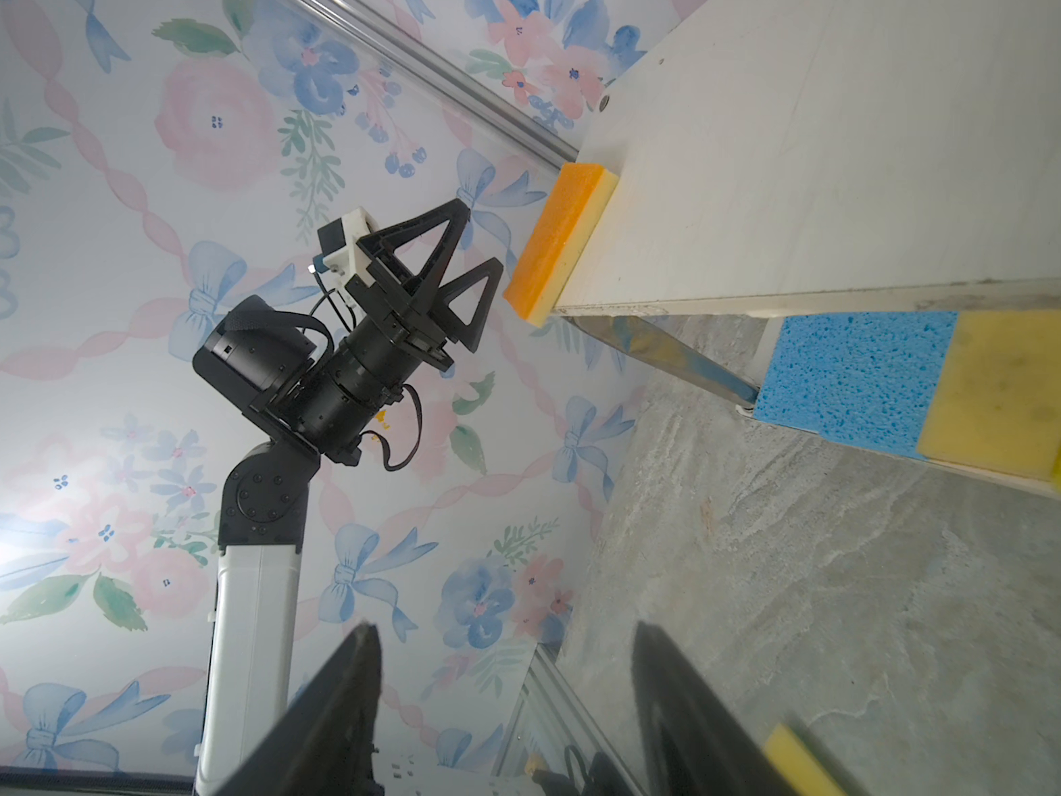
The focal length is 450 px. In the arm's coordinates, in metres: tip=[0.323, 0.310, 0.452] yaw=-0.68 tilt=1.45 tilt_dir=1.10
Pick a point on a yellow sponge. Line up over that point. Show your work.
Yellow sponge: at (1001, 409)
Where the gripper would land: (777, 721)
Gap right in the picture ≈ 0.082 m
Gap up in the picture ≈ 0.181 m
Picture right, in the arm's axes = (cos(yaw), sin(yaw)) = (cos(-0.68), sin(-0.68)) = (0.778, -0.629)
Picture up, in the arm's axes = (-sin(yaw), cos(yaw)) = (0.629, 0.778)
Move = gap right × picture right + gap up × picture up = 0.082 × (0.778, -0.629) + 0.181 × (0.629, 0.778) = (0.178, 0.089) m
New position = tip + move = (0.323, 0.310) + (0.178, 0.089) = (0.501, 0.399) m
Length of the move = √(0.178² + 0.089²) = 0.199 m
Already lined up (within 0.02 m)? 0.199 ≥ 0.02, so no
